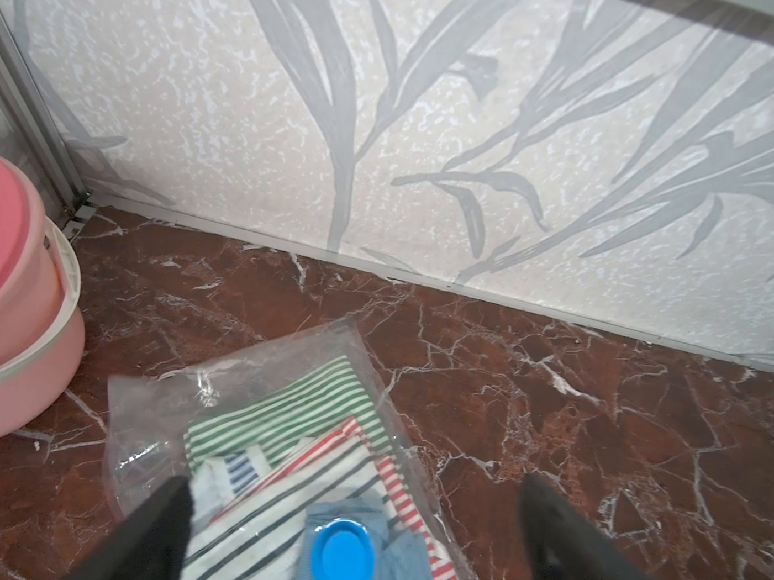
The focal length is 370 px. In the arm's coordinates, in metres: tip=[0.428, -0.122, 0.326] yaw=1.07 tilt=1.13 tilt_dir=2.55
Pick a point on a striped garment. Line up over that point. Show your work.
Striped garment: at (304, 410)
Spot straight below the gripper: (288, 557)
Gap right in the picture ≈ 0.006 m
Gap up in the picture ≈ 0.126 m
Picture right, in the arm's axes = (cos(yaw), sin(yaw)) = (cos(1.07), sin(1.07)) = (0.480, 0.877)
Picture up, in the arm's axes = (-sin(yaw), cos(yaw)) = (-0.877, 0.480)
Move = gap right × picture right + gap up × picture up = 0.006 × (0.480, 0.877) + 0.126 × (-0.877, 0.480) = (-0.108, 0.066) m
Goal = tip + move = (0.428, -0.122) + (-0.108, 0.066) = (0.320, -0.056) m
Length of the move = √((-0.108)² + 0.066²) = 0.127 m
Lined up to begin with (within 0.02 m)? 0.127 ≥ 0.02, so no
